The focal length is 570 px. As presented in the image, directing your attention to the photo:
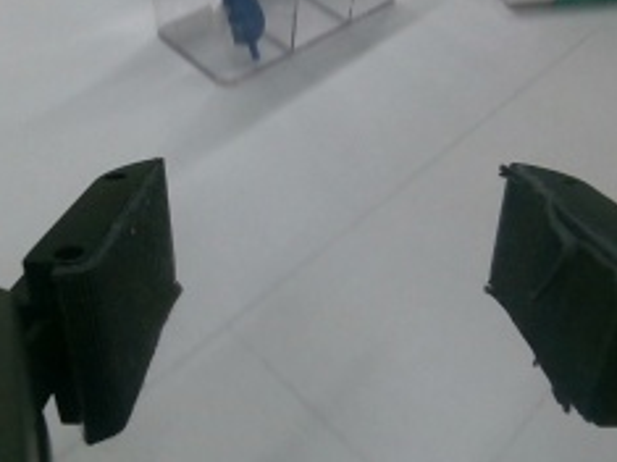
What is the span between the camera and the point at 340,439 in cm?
17.3

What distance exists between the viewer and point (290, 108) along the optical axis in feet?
0.868

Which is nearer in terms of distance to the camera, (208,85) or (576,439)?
(576,439)

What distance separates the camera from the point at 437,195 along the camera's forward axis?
24.0 cm

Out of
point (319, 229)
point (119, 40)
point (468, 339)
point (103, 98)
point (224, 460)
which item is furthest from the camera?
point (119, 40)

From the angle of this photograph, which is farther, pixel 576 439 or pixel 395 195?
pixel 395 195

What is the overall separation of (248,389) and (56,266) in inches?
4.54

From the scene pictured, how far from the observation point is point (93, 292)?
7.6 centimetres

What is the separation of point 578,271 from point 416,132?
0.595 feet

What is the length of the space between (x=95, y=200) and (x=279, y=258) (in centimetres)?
12.2

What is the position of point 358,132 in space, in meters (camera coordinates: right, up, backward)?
(0.022, 0.044, -0.259)

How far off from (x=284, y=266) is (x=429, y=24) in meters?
0.179

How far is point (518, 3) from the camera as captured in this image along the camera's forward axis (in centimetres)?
33.4

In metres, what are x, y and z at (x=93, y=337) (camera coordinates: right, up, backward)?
(-0.030, -0.015, -0.078)

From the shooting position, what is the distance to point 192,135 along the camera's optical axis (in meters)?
0.249

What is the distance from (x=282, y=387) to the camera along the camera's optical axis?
18.3cm

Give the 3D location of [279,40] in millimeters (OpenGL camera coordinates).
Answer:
(-14, 91, -276)

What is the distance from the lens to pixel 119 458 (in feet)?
0.539

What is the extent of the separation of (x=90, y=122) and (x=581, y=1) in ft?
0.944

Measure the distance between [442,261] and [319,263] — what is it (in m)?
0.048

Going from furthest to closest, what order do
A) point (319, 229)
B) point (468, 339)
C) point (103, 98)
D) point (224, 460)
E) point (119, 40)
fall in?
point (119, 40) → point (103, 98) → point (319, 229) → point (468, 339) → point (224, 460)

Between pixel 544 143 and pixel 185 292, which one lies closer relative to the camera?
pixel 185 292

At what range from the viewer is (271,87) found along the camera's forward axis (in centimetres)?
27.3
